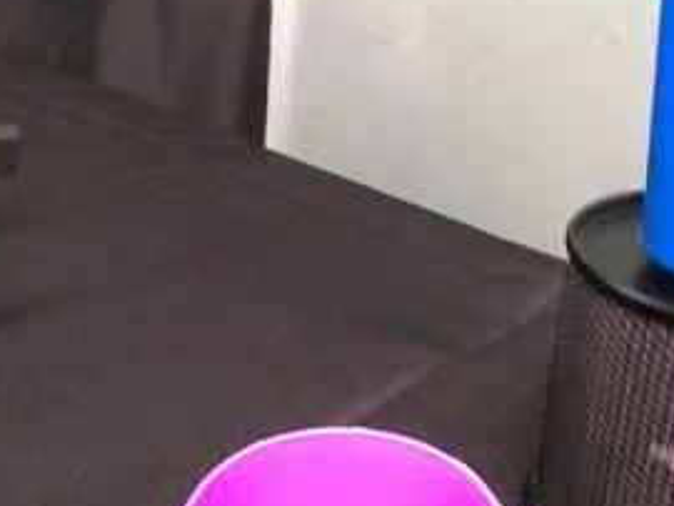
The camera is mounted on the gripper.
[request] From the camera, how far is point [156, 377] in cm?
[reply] 38.4 cm
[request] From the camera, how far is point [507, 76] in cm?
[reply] 85.5 cm
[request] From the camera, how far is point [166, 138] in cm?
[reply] 65.1 cm
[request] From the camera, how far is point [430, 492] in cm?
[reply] 16.3 cm
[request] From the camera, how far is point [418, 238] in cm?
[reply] 52.5 cm
